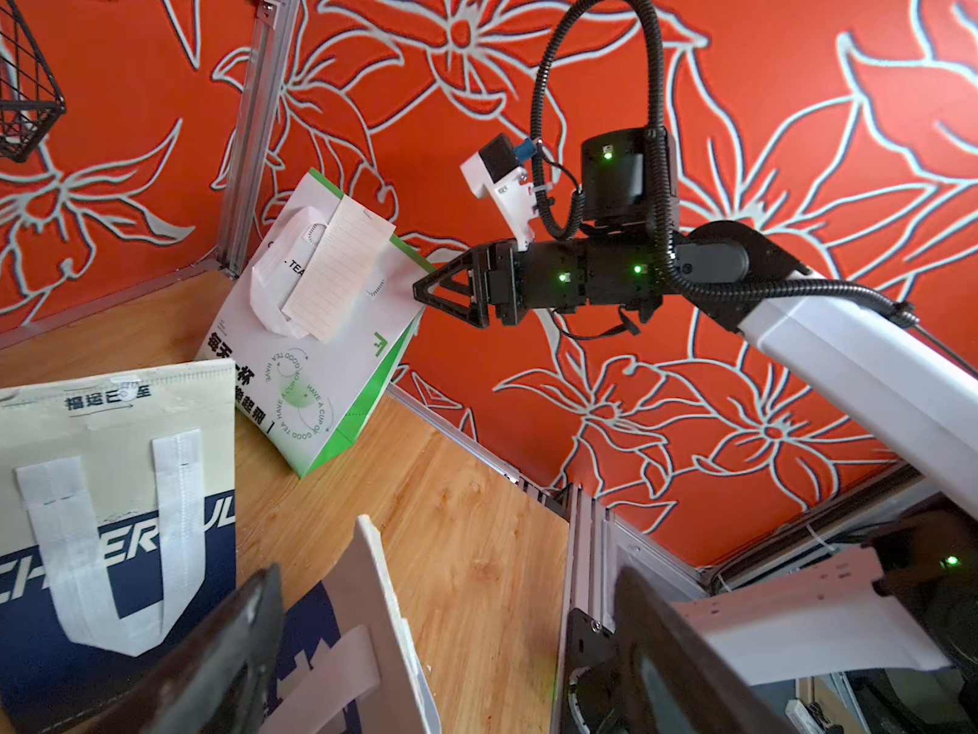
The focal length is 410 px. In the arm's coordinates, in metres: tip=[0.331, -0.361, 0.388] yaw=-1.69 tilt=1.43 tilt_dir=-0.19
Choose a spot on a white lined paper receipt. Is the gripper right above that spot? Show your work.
White lined paper receipt: pixel (338, 274)
Going straight down, the gripper lands: below the picture
Gap right in the picture ≈ -0.062 m
Gap up in the picture ≈ 0.362 m
Picture right, in the arm's axes = (cos(yaw), sin(yaw)) = (cos(-1.69), sin(-1.69)) = (-0.119, -0.993)
Picture up, in the arm's axes = (-sin(yaw), cos(yaw)) = (0.993, -0.119)
Move = gap right × picture right + gap up × picture up = -0.062 × (-0.119, -0.993) + 0.362 × (0.993, -0.119) = (0.367, 0.018) m
New position = tip + move = (0.331, -0.361) + (0.367, 0.018) = (0.698, -0.343) m
Distance to move = √(0.367² + 0.018²) = 0.367 m
Lined up (within 0.02 m)? 0.367 ≥ 0.02, so no
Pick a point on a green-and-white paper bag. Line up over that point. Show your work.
Green-and-white paper bag: pixel (341, 375)
Going straight down, the gripper lands: below the picture
Gap right in the picture ≈ -0.023 m
Gap up in the picture ≈ 0.304 m
Picture right, in the arm's axes = (cos(yaw), sin(yaw)) = (cos(-1.69), sin(-1.69)) = (-0.119, -0.993)
Picture up, in the arm's axes = (-sin(yaw), cos(yaw)) = (0.993, -0.119)
Move = gap right × picture right + gap up × picture up = -0.023 × (-0.119, -0.993) + 0.304 × (0.993, -0.119) = (0.305, -0.013) m
New position = tip + move = (0.331, -0.361) + (0.305, -0.013) = (0.636, -0.374) m
Distance to move = √(0.305² + (-0.013)²) = 0.305 m
Lined up before the move (within 0.02 m)? 0.305 ≥ 0.02, so no
